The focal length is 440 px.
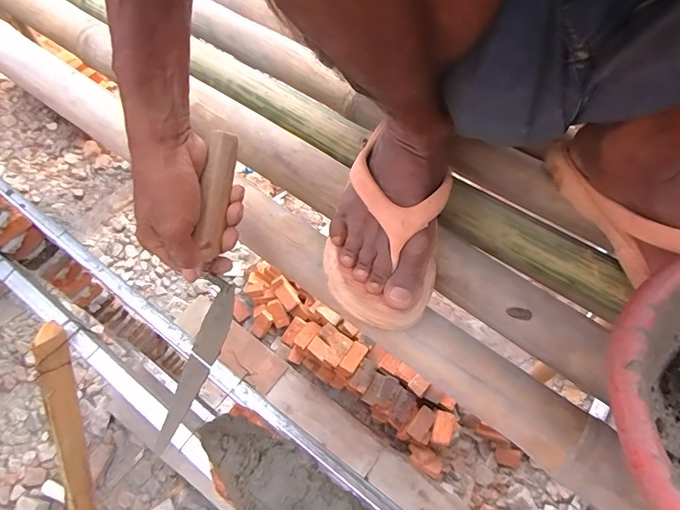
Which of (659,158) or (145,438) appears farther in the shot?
(145,438)

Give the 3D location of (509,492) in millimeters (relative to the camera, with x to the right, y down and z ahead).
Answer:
(841, 1172, 2188)

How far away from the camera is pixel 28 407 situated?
2363 mm

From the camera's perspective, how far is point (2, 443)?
2.265 m

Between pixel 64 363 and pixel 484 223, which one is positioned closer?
pixel 484 223

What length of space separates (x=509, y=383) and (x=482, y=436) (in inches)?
85.30

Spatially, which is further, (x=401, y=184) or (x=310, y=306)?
(x=310, y=306)

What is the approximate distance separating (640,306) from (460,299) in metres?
0.186

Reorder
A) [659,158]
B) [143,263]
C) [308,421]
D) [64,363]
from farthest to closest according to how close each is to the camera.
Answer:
[143,263]
[308,421]
[64,363]
[659,158]

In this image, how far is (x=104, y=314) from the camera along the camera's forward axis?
134.4 cm

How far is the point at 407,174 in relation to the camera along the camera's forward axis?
0.413 m

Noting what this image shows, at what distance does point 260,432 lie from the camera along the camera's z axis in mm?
481

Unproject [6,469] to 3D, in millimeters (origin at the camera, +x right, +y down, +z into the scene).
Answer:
(-1617, 1039, 2207)

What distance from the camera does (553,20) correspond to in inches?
11.51

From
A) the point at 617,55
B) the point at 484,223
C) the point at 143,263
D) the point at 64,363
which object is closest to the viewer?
the point at 617,55

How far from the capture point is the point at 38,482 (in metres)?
2.178

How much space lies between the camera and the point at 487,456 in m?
2.256

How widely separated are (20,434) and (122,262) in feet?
3.236

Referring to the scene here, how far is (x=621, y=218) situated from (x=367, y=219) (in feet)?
0.783

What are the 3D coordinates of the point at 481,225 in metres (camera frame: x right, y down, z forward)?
(0.153, -0.032, 0.473)

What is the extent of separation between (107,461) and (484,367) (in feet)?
7.916

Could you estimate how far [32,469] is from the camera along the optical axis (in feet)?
7.236

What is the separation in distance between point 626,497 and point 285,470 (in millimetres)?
298
